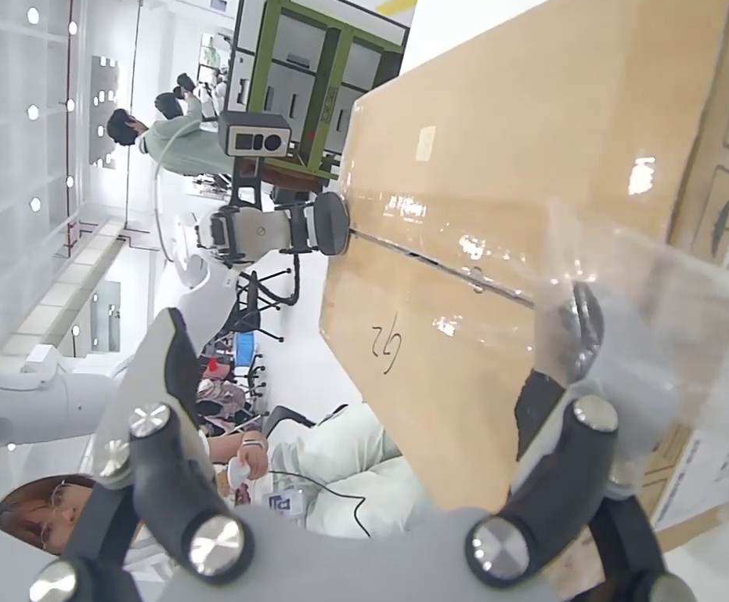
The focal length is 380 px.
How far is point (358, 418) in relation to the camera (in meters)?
0.966

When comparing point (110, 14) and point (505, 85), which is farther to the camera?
point (110, 14)

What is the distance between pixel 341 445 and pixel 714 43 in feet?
3.217

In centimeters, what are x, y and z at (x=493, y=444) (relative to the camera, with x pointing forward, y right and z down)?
(16.4, 5.6, 6.5)

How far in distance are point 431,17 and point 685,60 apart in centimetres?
56.5

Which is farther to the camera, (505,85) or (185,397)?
(505,85)

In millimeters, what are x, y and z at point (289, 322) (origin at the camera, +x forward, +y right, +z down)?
(3708, -770, 226)

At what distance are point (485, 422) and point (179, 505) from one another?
0.139m

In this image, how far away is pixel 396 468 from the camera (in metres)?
0.854

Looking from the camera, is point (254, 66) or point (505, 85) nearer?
point (505, 85)

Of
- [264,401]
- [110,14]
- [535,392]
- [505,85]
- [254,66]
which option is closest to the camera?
[535,392]

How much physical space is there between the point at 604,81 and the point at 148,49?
7380 mm

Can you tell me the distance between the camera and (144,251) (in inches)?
235.03

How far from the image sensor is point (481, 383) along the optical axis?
0.171 meters

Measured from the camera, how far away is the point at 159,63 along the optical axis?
18.217ft

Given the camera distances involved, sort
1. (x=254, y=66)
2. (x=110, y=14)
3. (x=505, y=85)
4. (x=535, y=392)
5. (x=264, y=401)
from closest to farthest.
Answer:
(x=535, y=392), (x=505, y=85), (x=254, y=66), (x=264, y=401), (x=110, y=14)

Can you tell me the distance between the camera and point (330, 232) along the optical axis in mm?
349

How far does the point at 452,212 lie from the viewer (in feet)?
0.643

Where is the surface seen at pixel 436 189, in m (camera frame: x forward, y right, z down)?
(0.211, 0.040, -0.063)

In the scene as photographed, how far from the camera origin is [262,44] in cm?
154.0

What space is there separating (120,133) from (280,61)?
1.433 m

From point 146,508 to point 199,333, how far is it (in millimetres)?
494

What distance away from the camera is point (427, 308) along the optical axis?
0.215m
